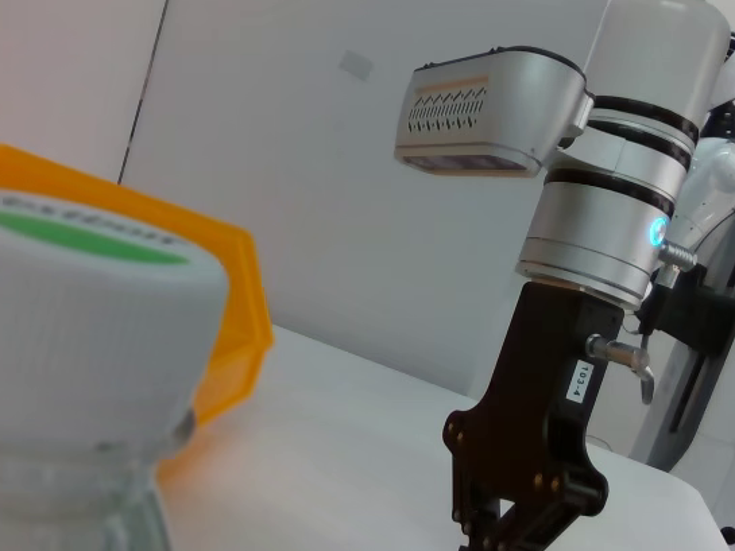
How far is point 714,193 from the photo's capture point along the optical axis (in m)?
1.73

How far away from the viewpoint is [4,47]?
58.9 centimetres

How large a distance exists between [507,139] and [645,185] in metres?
0.09

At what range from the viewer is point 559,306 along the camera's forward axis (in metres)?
0.39

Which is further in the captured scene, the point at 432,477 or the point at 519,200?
the point at 519,200

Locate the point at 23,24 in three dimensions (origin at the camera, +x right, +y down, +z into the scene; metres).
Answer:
(-0.253, -0.185, 0.601)

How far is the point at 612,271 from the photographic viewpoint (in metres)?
0.38

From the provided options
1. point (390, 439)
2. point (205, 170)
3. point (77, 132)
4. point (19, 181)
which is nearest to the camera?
point (19, 181)

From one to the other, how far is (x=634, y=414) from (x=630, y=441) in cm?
7.0

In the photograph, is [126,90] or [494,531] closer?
[494,531]

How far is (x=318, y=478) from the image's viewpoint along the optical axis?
486 millimetres

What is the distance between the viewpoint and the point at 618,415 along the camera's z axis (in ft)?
7.25

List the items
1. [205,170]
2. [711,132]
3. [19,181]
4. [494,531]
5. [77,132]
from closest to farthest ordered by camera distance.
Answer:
[494,531] < [19,181] < [77,132] < [205,170] < [711,132]

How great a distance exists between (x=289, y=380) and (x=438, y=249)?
0.23 metres

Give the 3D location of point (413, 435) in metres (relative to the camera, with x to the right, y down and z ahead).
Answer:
(0.034, 0.119, 0.610)

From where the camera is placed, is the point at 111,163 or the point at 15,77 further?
the point at 111,163

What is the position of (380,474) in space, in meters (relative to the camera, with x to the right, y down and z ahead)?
(0.008, 0.126, 0.522)

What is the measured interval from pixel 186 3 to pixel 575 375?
0.58m

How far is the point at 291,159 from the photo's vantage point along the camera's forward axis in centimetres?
80.0

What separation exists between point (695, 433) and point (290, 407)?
155.5 cm

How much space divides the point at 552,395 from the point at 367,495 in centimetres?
15.7

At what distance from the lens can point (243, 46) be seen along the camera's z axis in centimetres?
79.0

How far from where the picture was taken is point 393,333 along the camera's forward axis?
0.81 m
